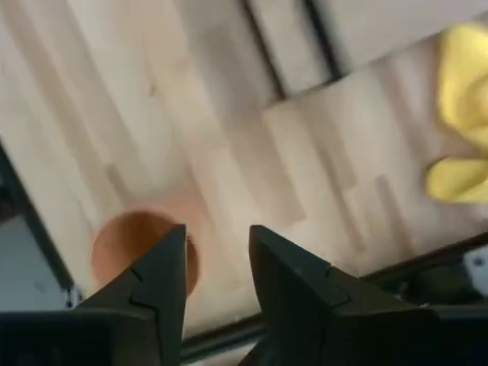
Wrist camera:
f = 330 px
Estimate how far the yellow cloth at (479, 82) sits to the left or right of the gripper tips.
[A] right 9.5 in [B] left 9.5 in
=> [A] right 9.5 in
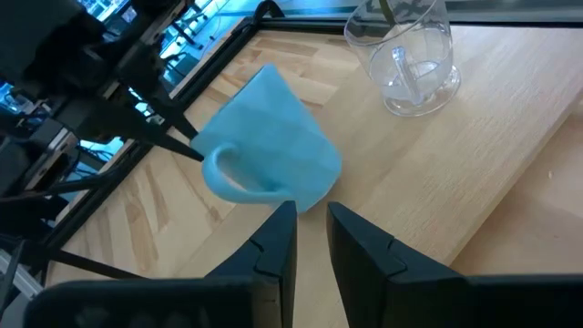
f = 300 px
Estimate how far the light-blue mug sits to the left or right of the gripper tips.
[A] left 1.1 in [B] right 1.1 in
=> [A] left 1.1 in
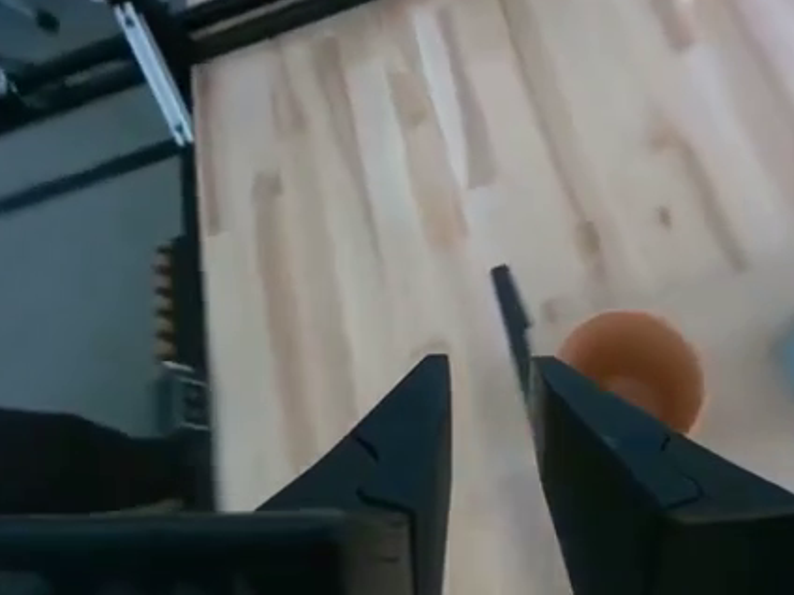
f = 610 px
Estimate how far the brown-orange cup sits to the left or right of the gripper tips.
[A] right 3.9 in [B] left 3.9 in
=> [A] right 3.9 in
